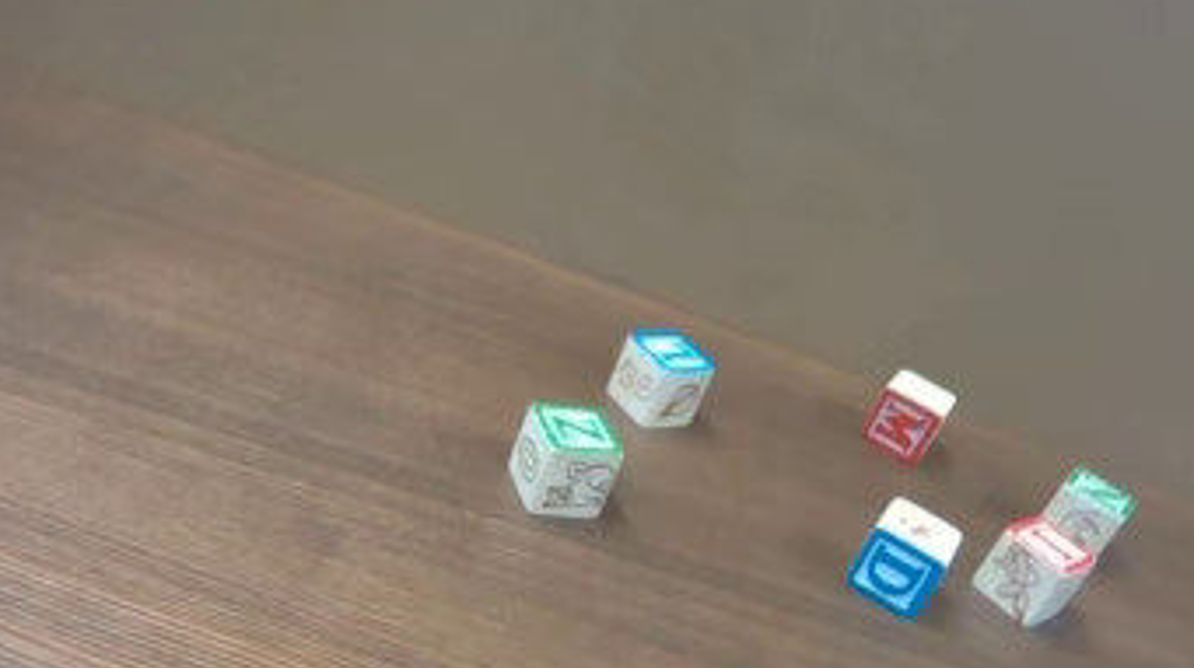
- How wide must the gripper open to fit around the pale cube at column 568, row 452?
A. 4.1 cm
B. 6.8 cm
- A
